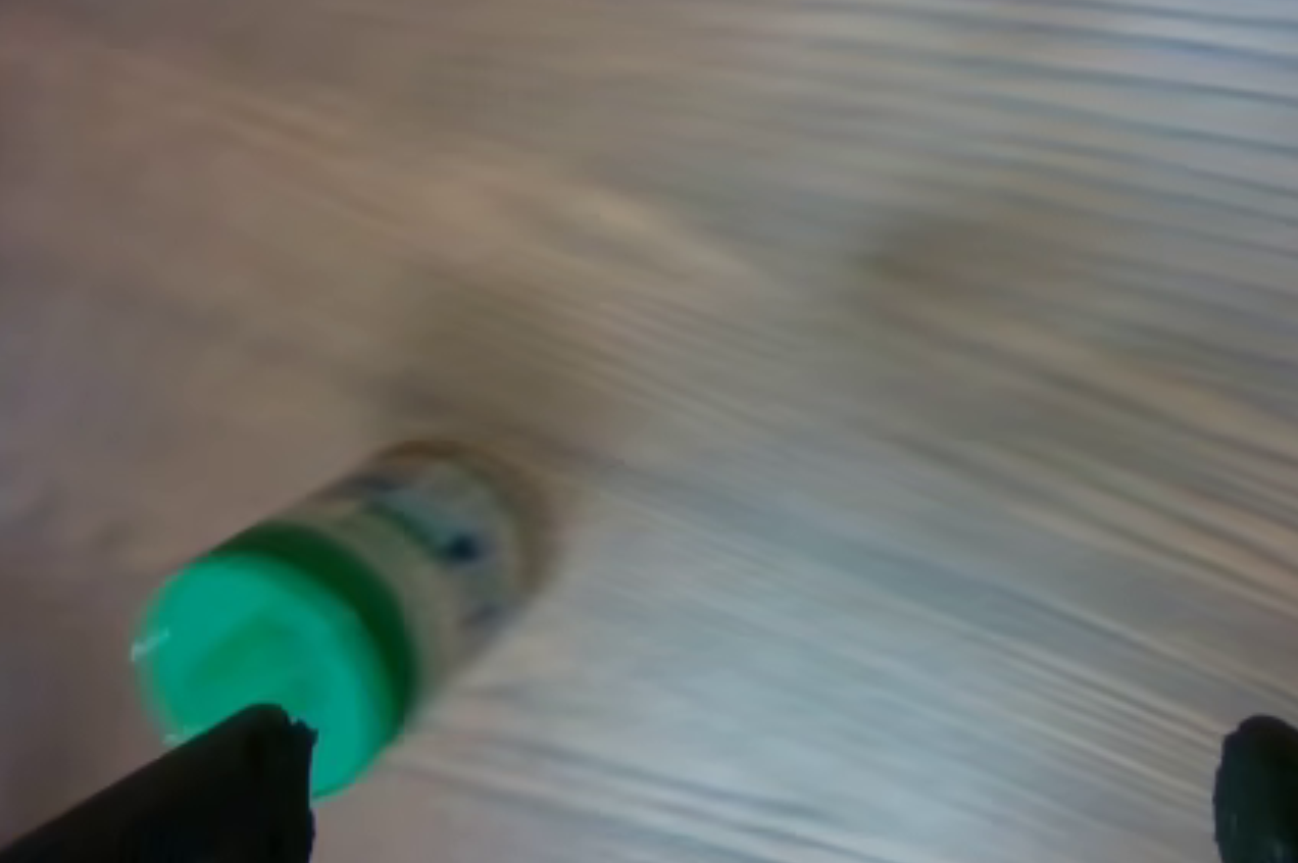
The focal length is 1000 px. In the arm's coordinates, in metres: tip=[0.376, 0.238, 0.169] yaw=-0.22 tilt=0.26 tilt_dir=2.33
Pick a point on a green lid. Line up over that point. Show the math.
Green lid: pixel (255, 638)
Going straight down, the gripper lands at: (938, 351)
Error right in the image ~ -0.148 m
Error up in the image ~ -0.058 m
Image right, in the arm's axes = (cos(yaw), sin(yaw)) = (cos(-0.22), sin(-0.22)) = (0.976, -0.218)
Image up, in the arm's axes = (-sin(yaw), cos(yaw)) = (0.218, 0.976)
Move = error right * image right + error up * image up = -0.148 * (0.976, -0.218) + (-0.058) * (0.218, 0.976) = (-0.157, -0.024) m
Target = tip + move = (0.376, 0.238) + (-0.157, -0.024) = (0.219, 0.214) m
Distance to move = sqrt((-0.157)**2 + (-0.024)**2) = 0.159 m
Lined up before moving (within 0.02 m)? 0.159 >= 0.02, so no
